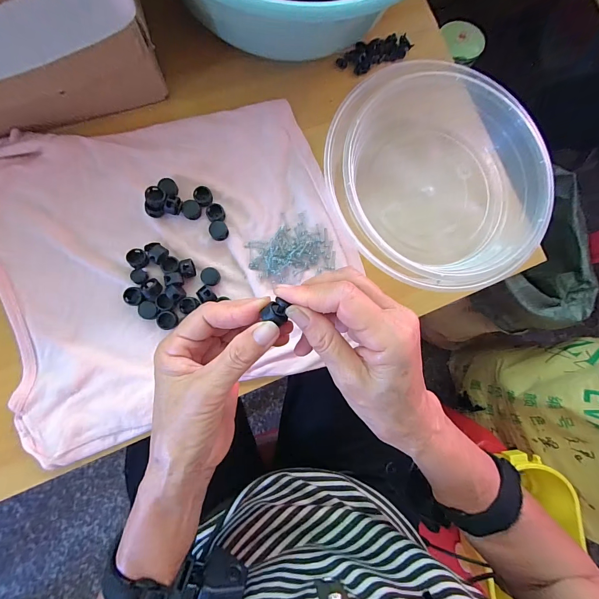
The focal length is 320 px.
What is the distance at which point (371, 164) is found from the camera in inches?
13.08

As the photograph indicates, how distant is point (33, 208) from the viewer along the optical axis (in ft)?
0.954

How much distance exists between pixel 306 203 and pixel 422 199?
12.6 centimetres

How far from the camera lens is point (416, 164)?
13.55 inches

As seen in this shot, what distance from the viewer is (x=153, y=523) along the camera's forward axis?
211 mm

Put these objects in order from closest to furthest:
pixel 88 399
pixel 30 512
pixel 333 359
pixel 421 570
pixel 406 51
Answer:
pixel 333 359 → pixel 421 570 → pixel 88 399 → pixel 406 51 → pixel 30 512

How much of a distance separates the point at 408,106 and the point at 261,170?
0.529 ft

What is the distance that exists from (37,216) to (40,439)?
195mm

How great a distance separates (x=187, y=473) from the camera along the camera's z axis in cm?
20.8

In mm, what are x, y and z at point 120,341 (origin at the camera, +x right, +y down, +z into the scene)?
(-161, 38, 289)

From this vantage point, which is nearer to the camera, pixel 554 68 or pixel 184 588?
pixel 184 588

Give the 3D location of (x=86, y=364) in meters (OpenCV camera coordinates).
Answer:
(-0.188, 0.058, 0.282)

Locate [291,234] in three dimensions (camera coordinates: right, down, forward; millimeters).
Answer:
(-8, -65, 320)

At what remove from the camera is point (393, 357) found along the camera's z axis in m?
0.187

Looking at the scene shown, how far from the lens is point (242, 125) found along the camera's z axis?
0.319 meters

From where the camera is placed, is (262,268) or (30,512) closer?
(262,268)

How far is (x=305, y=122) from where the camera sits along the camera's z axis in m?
0.345

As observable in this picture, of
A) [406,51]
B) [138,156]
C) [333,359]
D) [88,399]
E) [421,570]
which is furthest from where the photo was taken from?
[406,51]

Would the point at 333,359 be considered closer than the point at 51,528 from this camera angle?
Yes

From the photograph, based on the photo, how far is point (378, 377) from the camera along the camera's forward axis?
19.6cm

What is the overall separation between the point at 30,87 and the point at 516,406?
32.72 inches

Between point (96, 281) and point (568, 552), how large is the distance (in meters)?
0.453

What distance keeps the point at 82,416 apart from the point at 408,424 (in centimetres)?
26.6
